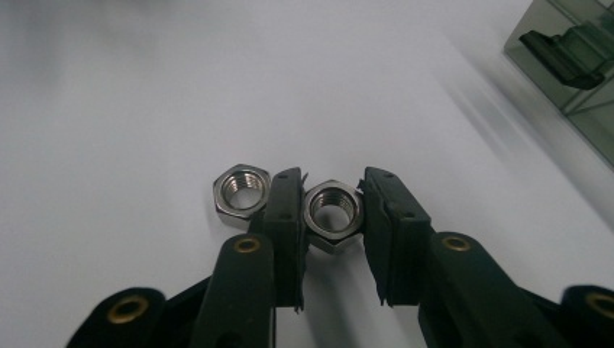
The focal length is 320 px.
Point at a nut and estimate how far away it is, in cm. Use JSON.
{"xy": [244, 177], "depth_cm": 12.2}
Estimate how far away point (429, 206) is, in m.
0.12
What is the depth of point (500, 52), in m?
0.17
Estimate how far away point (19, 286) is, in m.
0.10
